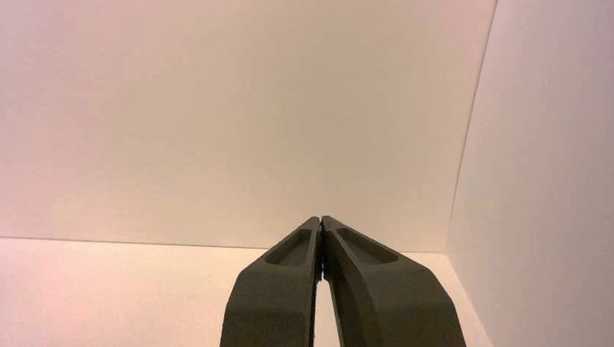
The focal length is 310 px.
(1) What's the length of the vector from the spot at pixel x=11, y=133 to the spot at pixel x=477, y=74?
[A] 130.4 cm
[B] 77.9 cm
[C] 218.4 cm
[D] 365.8 cm
Solution: [B] 77.9 cm
(2) For this image, determine the depth of the spot at pixel x=483, y=282.
[A] 47.0 cm
[B] 26.9 cm
Solution: [A] 47.0 cm
(3) How much is the distance from the spot at pixel x=40, y=75 to the spot at pixel x=146, y=128?
[A] 5.9 cm
[B] 10.3 cm
[C] 18.0 cm
Solution: [C] 18.0 cm
(4) Give me the range from the camera to the spot at pixel x=477, y=74.
[A] 48.2 cm
[B] 14.3 cm
[C] 32.2 cm
[D] 21.5 cm
Solution: [A] 48.2 cm
(5) Under 20 cm from the camera, the spot at pixel x=11, y=133?
[A] Yes
[B] No
Solution: [B] No
(6) What's the z-distance of the spot at pixel x=467, y=44 from the camera?
[A] 21.2 cm
[B] 31.4 cm
[C] 69.1 cm
[D] 46.6 cm
Solution: [D] 46.6 cm
